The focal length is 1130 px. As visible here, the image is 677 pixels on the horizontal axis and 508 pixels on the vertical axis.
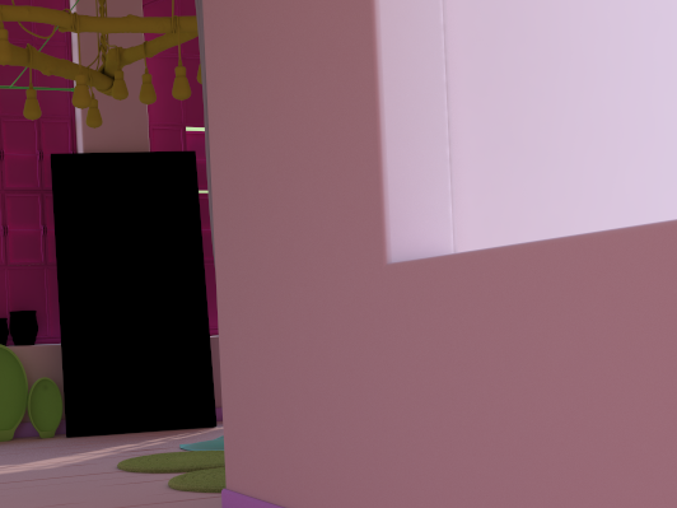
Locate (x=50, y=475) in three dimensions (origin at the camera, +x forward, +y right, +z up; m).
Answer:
(6.04, -1.58, -1.21)

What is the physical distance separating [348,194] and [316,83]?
16.6 inches

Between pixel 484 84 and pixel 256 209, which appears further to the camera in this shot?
pixel 256 209

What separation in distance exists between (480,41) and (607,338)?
1429mm

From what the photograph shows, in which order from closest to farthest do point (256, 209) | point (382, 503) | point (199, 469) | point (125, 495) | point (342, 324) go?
point (382, 503) < point (342, 324) < point (256, 209) < point (125, 495) < point (199, 469)

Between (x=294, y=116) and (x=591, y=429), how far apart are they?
68.8 inches

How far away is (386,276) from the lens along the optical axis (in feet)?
10.8

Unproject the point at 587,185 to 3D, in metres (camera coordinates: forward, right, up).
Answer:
(3.73, 0.80, 0.22)

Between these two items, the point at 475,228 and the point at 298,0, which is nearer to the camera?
the point at 475,228

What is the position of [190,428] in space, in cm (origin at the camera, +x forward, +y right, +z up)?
(855, -114, -134)

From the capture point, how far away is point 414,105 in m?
3.37

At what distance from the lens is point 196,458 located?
629cm

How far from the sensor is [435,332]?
305 centimetres

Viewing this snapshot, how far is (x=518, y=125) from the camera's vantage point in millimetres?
3626

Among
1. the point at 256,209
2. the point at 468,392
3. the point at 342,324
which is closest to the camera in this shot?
the point at 468,392

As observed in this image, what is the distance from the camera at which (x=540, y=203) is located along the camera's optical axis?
364cm

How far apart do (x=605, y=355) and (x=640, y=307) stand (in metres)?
0.15

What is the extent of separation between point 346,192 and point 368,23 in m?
0.51

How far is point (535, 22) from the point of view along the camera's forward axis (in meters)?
3.68

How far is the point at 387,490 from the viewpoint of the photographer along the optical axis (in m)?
3.30

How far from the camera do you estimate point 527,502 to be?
2.68 m

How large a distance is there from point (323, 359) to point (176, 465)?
104 inches
